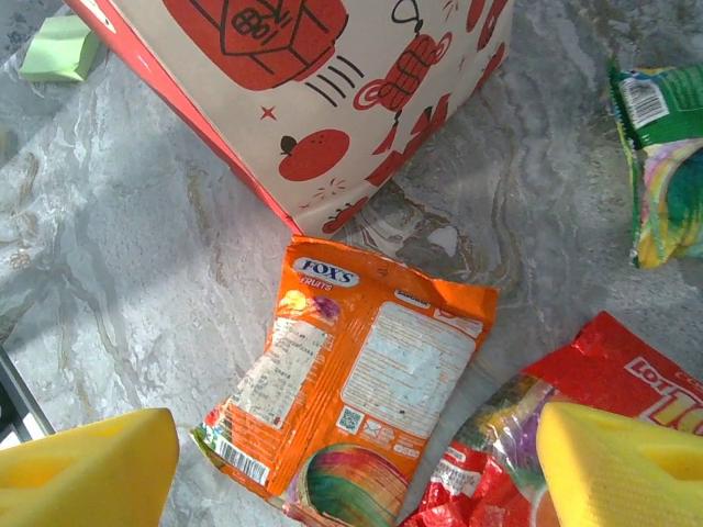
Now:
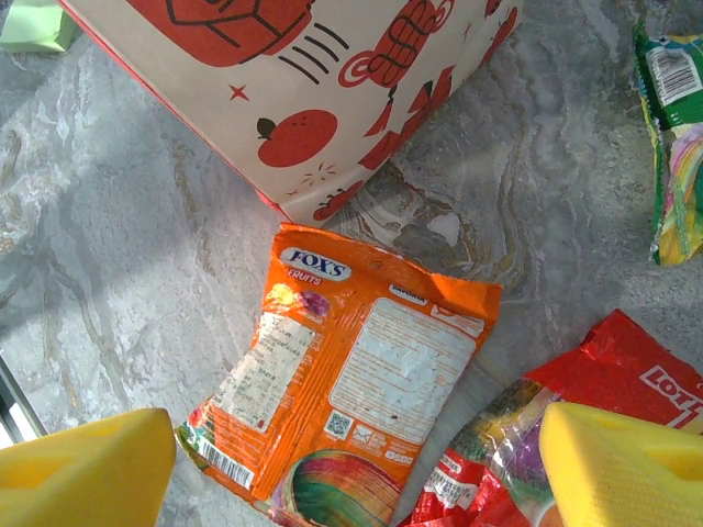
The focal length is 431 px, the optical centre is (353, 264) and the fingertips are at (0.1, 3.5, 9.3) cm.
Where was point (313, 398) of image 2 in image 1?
[326, 395]
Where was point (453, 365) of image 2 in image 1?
[455, 363]
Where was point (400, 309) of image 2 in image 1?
[405, 311]
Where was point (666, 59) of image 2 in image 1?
[636, 88]
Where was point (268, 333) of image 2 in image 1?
[282, 336]
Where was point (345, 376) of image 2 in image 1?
[356, 373]
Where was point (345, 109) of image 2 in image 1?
[357, 129]
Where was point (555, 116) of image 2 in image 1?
[541, 139]
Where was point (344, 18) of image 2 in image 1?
[361, 51]
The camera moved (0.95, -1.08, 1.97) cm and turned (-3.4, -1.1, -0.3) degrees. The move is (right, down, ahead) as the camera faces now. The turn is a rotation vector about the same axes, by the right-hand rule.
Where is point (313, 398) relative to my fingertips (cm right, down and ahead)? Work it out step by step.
Same point in image 1: (326, 395)
Lens distortion: small
Without the rotation = (326, 395) rotated by (3.4, 1.1, 0.3) degrees = (334, 367)
Parallax in y = 367 - 398 = -31 px
Pixels from centre = 367 - 264 = 103 px
Depth = (focal length * move down - pixels from centre * move ahead) / parallax = (431 * (-1.08) - 103 * 1.97) / (-31) = (-465.48 - 202.91) / (-31) = -668.39 / (-31) = 21.6 cm
Right of the camera = (x - centre x) * depth / focal length = (313 - 353) * 21.6 / 431 = -2.0 cm
Down from the camera = (y - centre y) * depth / focal length = (398 - 264) * 21.6 / 431 = 6.7 cm
Offset = (right, down, depth) - fingertips = (-2.0, 6.7, 21.6) - (0.1, 3.5, 9.3) = (-2.1, 3.2, 12.3) cm
Is that point where the fingertips would close? no
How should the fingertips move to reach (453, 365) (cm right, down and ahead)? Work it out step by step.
Same point in image 1: (455, 363)
Lens distortion: small
Without the rotation = (455, 363) rotated by (3.4, 1.1, 0.3) degrees = (462, 337)
Parallax in y = 337 - 365 = -28 px
Pixels from centre = 337 - 264 = 73 px
Depth = (focal length * move down - pixels from centre * move ahead) / parallax = (431 * (-1.08) - 73 * 1.97) / (-28) = (-465.48 - 143.81) / (-28) = -609.29 / (-28) = 21.8 cm
Right of the camera = (x - centre x) * depth / focal length = (453 - 353) * 21.8 / 431 = 5.1 cm
Down from the camera = (y - centre y) * depth / focal length = (365 - 264) * 21.8 / 431 = 5.1 cm
Offset = (right, down, depth) - fingertips = (5.1, 5.1, 21.8) - (0.1, 3.5, 9.3) = (5.0, 1.6, 12.5) cm
Is that point where the fingertips would close? no
